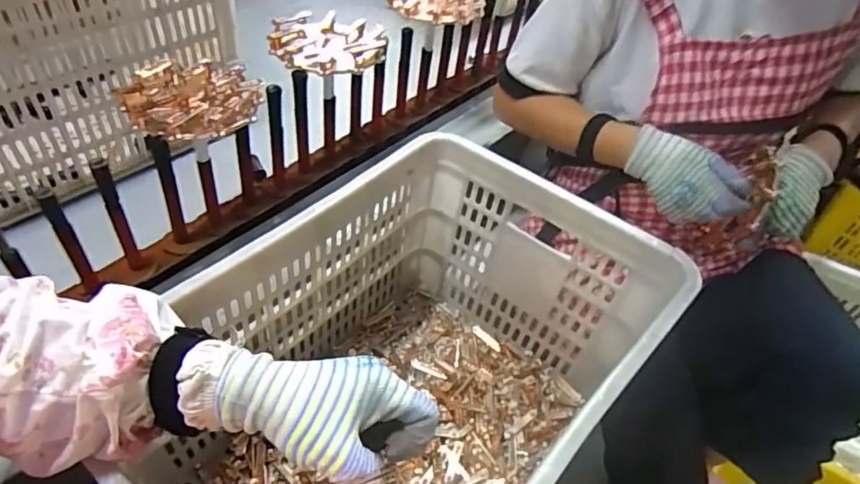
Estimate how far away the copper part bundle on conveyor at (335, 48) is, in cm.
66.7
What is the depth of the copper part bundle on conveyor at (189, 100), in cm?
55.8
